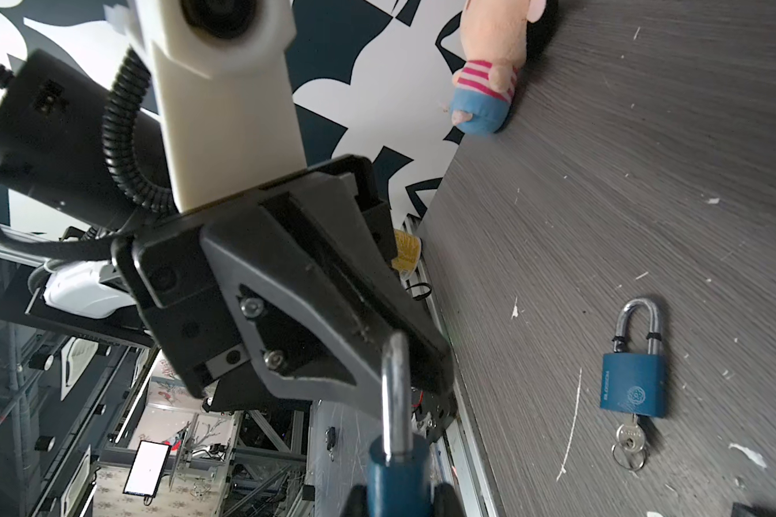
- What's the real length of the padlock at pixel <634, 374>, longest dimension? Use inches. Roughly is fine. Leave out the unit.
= 3
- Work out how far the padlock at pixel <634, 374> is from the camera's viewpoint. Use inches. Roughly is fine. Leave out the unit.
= 9
